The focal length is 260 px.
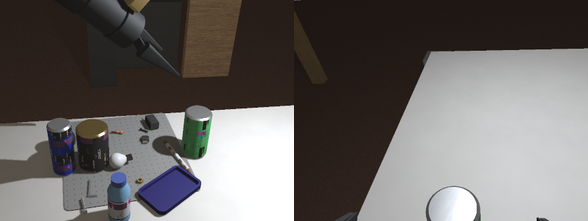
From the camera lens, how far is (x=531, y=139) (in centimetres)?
53.2

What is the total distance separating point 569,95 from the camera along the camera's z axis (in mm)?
628

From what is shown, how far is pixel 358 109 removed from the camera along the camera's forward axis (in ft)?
6.60

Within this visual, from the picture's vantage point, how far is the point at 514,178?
0.46 m

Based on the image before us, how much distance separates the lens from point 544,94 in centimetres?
64.4

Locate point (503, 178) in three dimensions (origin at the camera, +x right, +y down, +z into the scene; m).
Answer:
(0.116, 0.125, 0.468)

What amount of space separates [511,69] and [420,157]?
39.6cm

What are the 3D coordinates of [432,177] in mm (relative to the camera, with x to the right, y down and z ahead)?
(-17, 129, 489)

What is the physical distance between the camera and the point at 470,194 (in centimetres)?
31.1

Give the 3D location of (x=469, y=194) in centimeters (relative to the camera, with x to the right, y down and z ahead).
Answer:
(3.5, 10.4, 31.1)

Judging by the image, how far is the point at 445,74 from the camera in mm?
771

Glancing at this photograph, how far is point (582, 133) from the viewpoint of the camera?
529 millimetres

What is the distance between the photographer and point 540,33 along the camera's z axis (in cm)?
266.6
